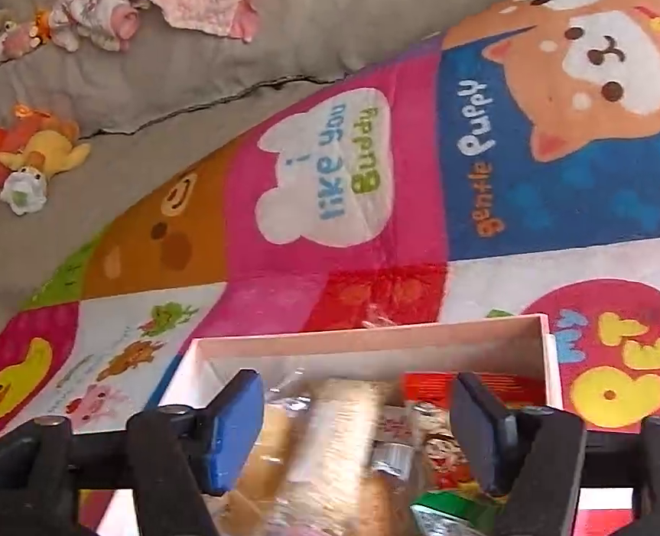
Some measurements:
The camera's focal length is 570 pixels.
(1) In this image, is the surface at (414, 222) over 80 centimeters away from the camera? (Y/N)
Solution: N.
(2) Let me know the depth of the surface at (131, 4).
Solution: 115.3 centimeters, roughly.
(3) From where this photo was taken, how far away is the surface at (294, 364)?
Solution: I'd say 31.3 centimeters.
(4) Check whether the surface at (290, 444) lies at a greater depth than the surface at (133, 36). (Y/N)
Solution: N.
(5) Depth of the surface at (3, 382) from the viewer?
Solution: Approximately 57.3 centimeters.
(6) Estimate the distance from the camera to the surface at (115, 186).
Solution: It's roughly 106.6 centimeters from the lens.
(7) The surface at (414, 222) from the surface at (290, 444), distance?
Solution: Close to 21.4 centimeters.
(8) How far would I have to move to get from the surface at (131, 4) to the surface at (294, 364) in a straight line?
Solution: Best guess: 115.0 centimeters.
